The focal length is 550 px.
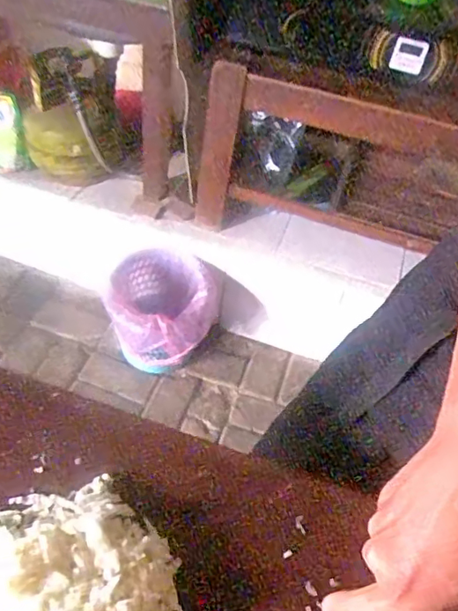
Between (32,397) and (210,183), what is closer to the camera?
(32,397)

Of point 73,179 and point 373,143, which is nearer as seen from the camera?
point 373,143

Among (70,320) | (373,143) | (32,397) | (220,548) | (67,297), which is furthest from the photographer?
(67,297)

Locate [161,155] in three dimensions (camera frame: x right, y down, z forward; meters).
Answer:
(-0.182, -0.403, 1.511)

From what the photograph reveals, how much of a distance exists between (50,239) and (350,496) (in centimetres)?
135.4

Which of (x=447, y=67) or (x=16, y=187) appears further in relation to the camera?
(x=16, y=187)

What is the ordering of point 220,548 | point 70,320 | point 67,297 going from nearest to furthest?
point 220,548 < point 70,320 < point 67,297

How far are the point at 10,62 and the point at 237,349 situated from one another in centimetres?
97.4

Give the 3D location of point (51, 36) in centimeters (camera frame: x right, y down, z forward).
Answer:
(-44.7, -67.4, 141.4)

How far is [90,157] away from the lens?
1410mm

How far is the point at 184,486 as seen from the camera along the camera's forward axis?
387 millimetres

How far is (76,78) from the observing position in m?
1.371

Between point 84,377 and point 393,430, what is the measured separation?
1163 mm

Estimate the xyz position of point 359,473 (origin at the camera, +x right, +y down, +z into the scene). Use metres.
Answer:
(0.094, 0.120, 0.394)

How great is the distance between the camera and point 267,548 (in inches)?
14.20

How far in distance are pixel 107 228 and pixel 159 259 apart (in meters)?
0.173

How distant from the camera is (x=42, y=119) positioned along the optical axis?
4.593 feet

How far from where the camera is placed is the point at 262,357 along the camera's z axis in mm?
1548

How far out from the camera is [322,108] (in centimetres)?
121.2

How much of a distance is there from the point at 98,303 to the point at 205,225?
0.419 m

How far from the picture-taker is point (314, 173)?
1.416 m

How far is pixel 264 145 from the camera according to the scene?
1318mm

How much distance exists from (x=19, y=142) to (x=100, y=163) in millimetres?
212
